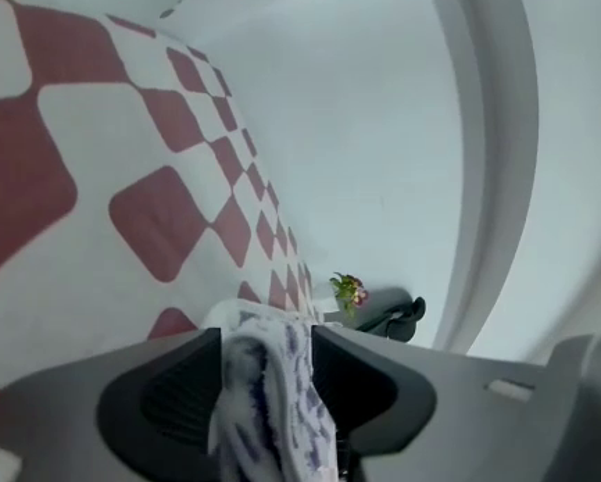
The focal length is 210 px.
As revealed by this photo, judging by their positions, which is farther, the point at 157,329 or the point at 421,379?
the point at 157,329

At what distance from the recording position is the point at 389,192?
23.80 inches

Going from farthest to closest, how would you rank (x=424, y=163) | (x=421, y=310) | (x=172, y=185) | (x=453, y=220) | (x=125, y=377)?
(x=421, y=310), (x=453, y=220), (x=424, y=163), (x=172, y=185), (x=125, y=377)

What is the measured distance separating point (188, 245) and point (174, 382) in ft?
0.349

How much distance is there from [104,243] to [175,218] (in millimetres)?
64

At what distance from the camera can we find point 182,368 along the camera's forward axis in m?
0.070

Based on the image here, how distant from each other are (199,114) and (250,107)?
0.288 m

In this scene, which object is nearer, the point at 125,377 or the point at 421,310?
the point at 125,377

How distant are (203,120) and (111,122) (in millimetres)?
152

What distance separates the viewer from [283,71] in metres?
0.401

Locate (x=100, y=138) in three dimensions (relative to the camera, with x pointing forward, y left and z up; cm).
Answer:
(8.1, 11.6, 6.0)

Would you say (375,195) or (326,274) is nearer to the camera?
(375,195)

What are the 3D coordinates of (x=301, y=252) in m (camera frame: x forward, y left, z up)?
(0.703, -0.005, -0.038)

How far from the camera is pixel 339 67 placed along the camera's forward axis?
0.403m

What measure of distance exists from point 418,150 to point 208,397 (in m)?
0.675

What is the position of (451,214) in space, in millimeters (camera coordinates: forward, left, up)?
(664, -533, 83)

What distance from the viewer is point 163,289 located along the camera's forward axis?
11.3cm

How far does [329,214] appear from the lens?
636 mm

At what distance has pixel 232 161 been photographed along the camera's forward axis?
0.287m

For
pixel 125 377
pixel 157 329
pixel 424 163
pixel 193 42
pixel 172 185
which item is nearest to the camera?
pixel 125 377

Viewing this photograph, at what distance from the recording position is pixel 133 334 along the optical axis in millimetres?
84

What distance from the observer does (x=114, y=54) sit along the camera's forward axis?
0.282ft

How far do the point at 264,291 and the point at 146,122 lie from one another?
0.235 m
